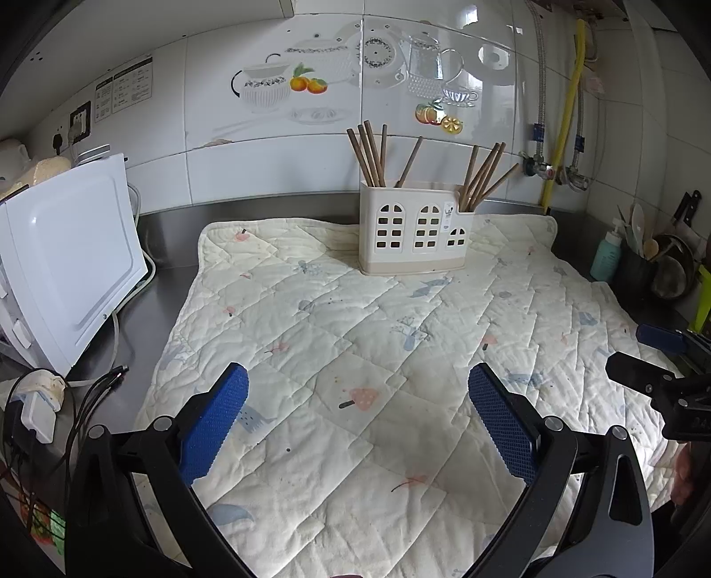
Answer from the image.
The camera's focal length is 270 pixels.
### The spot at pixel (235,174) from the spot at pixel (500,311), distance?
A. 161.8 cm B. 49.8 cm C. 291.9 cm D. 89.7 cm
B.

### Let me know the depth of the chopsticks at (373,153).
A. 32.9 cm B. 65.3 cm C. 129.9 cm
A.

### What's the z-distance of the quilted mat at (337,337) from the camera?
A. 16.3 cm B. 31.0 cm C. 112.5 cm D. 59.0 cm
B.

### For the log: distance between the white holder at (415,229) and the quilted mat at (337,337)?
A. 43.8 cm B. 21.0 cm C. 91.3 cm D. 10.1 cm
B.

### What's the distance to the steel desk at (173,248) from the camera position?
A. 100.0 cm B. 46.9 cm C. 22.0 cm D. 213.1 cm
B.

